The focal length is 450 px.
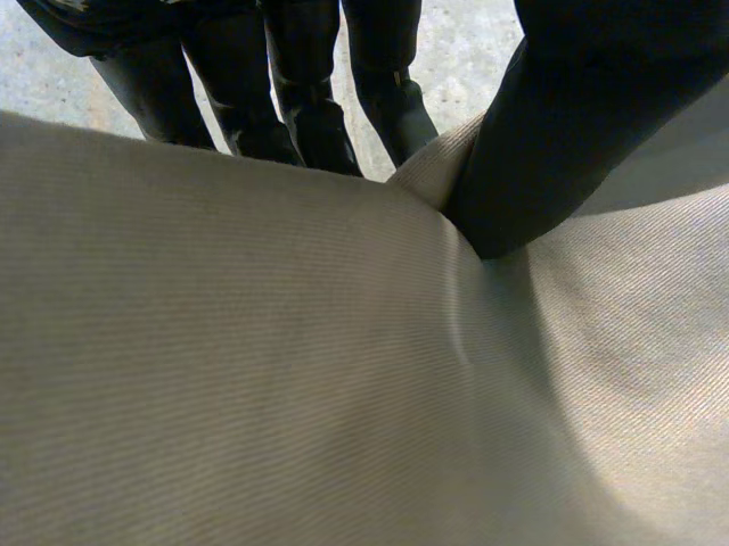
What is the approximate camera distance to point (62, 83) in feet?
1.973

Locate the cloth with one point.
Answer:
(285, 375)

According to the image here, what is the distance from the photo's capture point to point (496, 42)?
73.0 cm

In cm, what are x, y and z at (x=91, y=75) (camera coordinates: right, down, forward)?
(-37.8, -27.8, 61.1)

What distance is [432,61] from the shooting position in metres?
0.696

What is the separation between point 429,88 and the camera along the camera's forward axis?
0.689 m

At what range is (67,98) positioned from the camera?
59.8 cm

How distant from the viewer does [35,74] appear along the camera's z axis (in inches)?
23.60

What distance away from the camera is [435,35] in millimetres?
705

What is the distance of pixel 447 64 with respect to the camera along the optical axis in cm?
70.2

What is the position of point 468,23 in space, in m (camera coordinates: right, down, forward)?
(0.168, -0.414, 0.723)
